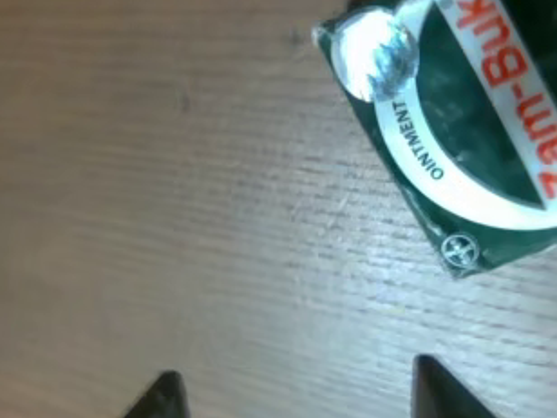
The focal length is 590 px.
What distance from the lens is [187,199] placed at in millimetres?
181

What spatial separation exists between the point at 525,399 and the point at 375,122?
98 millimetres

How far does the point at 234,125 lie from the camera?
16.4 cm

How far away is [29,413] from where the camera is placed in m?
0.264

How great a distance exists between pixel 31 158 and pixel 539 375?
0.563ft

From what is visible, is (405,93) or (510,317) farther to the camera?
(510,317)

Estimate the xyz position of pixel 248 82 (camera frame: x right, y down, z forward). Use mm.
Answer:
(-8, -34, 156)

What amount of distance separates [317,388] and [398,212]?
0.229 ft

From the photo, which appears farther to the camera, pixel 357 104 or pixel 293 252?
pixel 293 252

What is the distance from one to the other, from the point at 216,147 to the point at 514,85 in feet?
0.295

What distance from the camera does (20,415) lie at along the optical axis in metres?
0.268

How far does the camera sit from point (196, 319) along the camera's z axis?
19.9 centimetres

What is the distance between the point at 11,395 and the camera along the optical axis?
0.869ft

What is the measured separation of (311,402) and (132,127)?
105 mm

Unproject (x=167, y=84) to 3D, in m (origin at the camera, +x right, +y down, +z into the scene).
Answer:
(-0.032, -0.036, 0.167)

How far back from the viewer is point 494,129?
0.344ft

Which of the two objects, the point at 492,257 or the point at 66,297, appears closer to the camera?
the point at 492,257

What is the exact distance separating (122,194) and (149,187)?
0.47 inches

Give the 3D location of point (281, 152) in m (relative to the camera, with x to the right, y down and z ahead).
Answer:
(0.001, -0.015, 0.161)

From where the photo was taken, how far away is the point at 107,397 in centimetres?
23.7

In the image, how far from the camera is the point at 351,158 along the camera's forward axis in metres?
0.153

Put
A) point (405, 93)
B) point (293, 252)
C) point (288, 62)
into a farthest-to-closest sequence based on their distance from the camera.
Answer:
point (293, 252), point (288, 62), point (405, 93)

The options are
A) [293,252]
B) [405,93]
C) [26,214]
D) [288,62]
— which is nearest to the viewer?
[405,93]
